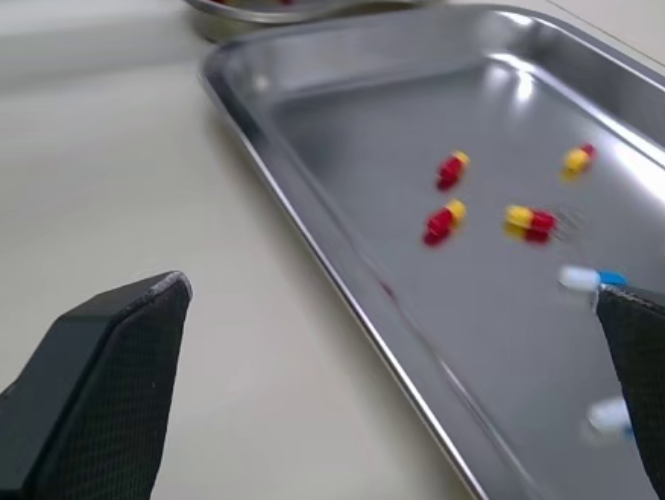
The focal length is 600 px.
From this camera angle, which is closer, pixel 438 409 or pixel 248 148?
pixel 438 409

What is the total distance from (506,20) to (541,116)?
73mm

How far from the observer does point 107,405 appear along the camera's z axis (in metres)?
0.068

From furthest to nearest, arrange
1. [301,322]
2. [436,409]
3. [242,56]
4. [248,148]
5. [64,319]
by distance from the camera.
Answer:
[242,56] → [248,148] → [301,322] → [436,409] → [64,319]

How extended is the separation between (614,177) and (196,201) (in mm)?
184

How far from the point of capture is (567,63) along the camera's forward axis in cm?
32.5

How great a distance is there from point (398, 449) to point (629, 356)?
0.263 feet

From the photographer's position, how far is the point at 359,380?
172mm

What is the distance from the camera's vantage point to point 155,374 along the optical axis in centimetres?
8.5

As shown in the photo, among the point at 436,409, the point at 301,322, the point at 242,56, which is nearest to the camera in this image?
the point at 436,409

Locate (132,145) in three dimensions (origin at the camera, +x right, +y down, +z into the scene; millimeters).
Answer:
(-86, -45, 257)

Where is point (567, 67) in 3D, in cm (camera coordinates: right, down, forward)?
(13.0, -10.1, 32.5)

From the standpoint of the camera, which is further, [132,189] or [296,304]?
[132,189]

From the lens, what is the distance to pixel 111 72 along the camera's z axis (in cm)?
30.5

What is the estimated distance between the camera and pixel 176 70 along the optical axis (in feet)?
1.010

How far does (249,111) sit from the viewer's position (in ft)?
0.809

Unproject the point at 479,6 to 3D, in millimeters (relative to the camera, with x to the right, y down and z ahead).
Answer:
(84, -140, 338)

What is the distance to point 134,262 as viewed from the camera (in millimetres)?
204

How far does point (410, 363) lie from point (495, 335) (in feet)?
0.157

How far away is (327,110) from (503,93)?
100mm

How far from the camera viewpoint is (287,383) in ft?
0.557

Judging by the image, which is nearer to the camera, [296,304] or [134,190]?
[296,304]

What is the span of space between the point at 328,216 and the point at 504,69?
19.5cm
